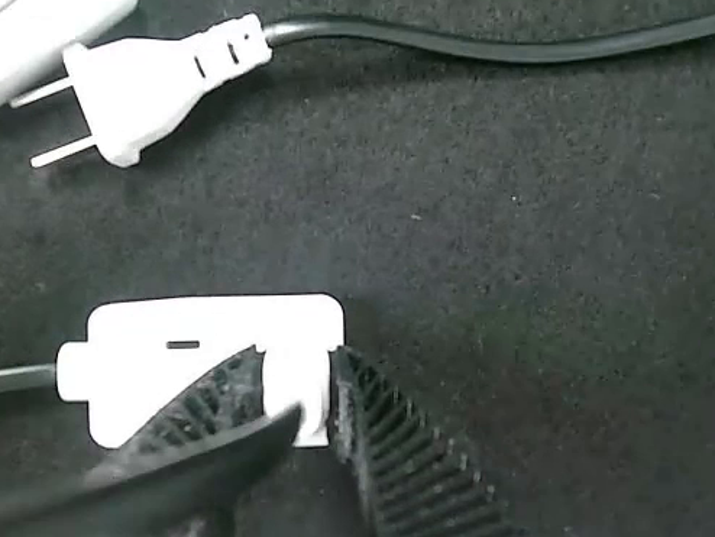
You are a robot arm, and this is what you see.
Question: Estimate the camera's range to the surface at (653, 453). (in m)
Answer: About 0.149 metres

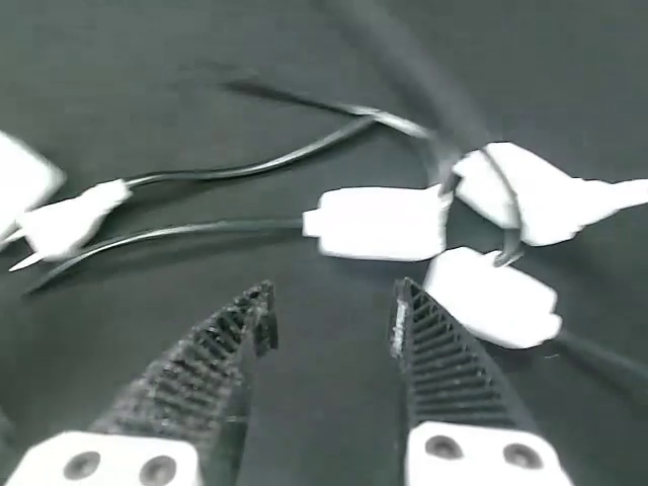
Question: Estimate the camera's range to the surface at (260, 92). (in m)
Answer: About 0.222 metres

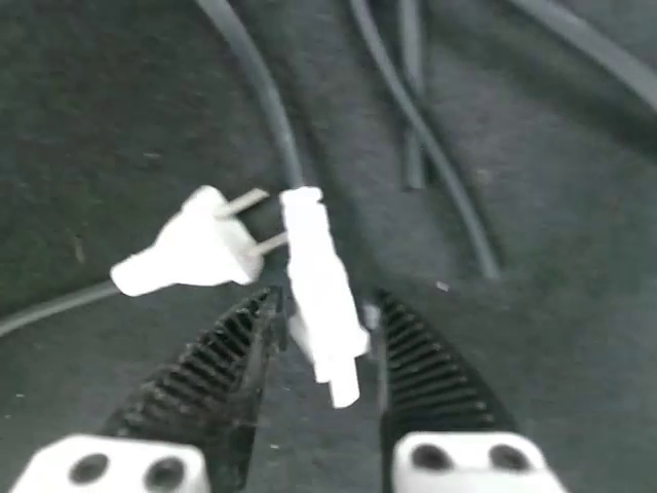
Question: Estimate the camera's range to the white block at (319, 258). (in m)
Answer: About 0.112 metres

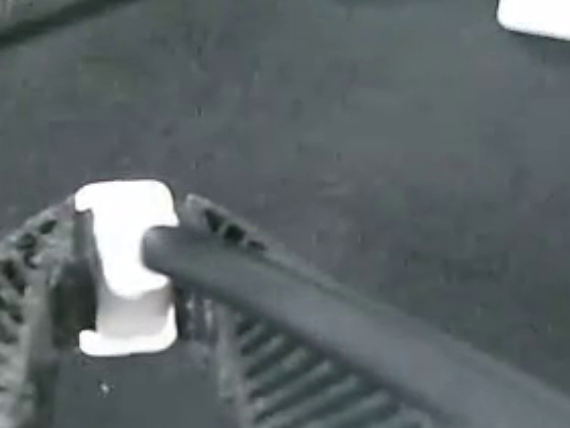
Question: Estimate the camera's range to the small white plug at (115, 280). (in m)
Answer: About 0.125 metres

